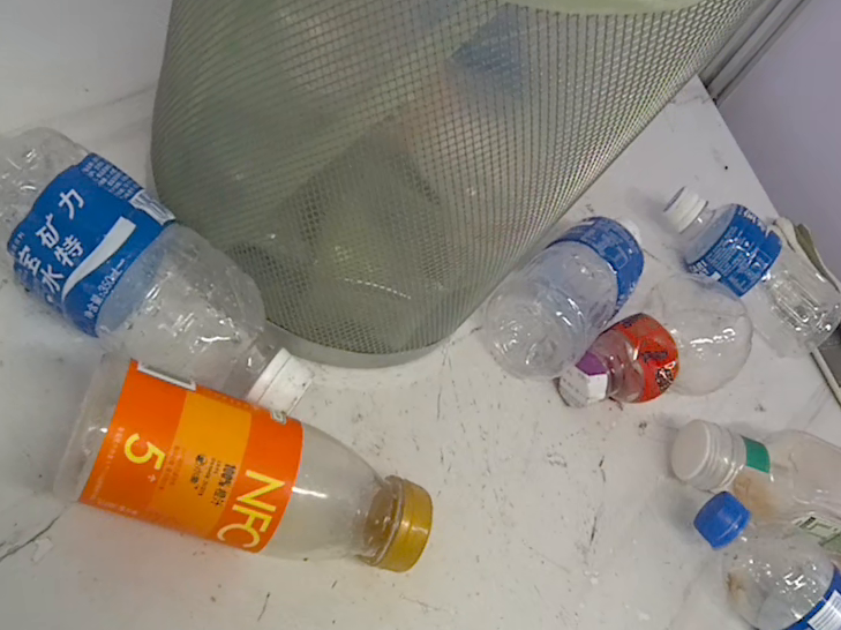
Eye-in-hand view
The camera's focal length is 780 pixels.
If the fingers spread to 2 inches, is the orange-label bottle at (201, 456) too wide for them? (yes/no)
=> yes
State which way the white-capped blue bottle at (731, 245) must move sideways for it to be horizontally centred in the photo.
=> left
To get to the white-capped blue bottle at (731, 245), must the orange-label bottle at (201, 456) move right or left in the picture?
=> right
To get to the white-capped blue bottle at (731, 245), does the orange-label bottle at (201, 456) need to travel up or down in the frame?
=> up
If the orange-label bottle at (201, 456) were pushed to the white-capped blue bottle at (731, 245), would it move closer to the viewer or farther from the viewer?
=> farther
